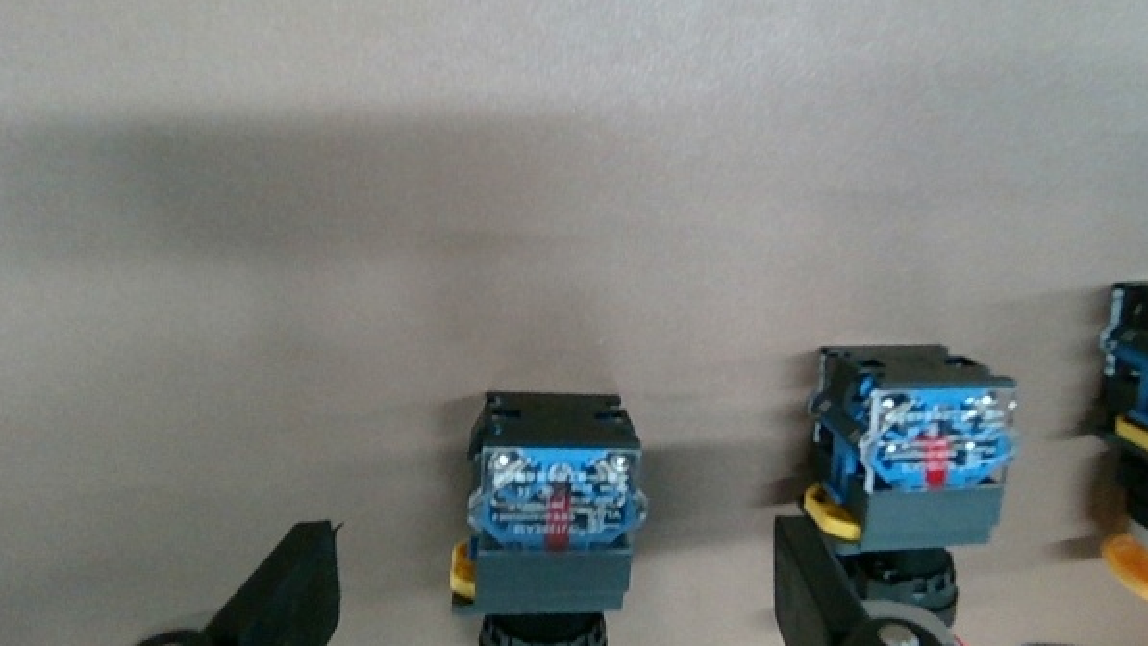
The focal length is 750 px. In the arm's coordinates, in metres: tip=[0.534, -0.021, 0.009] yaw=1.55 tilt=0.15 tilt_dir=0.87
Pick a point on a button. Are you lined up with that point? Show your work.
Button: at (543, 568)
Spot straight below the gripper: (555, 531)
Offset right in the picture ≈ -0.004 m
Offset up in the picture ≈ -0.001 m
Picture right, in the arm's axes = (cos(yaw), sin(yaw)) = (cos(1.55), sin(1.55)) = (0.021, 1.000)
Picture up, in the arm's axes = (-sin(yaw), cos(yaw)) = (-1.000, 0.021)
Move = offset right × picture right + offset up × picture up = -0.004 × (0.021, 1.000) + (-0.001) × (-1.000, 0.021) = (0.001, -0.004) m
Goal = tip + move = (0.534, -0.021) + (0.001, -0.004) = (0.535, -0.025) m
Length of the move = √(0.001² + (-0.004)²) = 0.004 m
Lined up (within 0.02 m)? 0.004 < 0.02, so yes
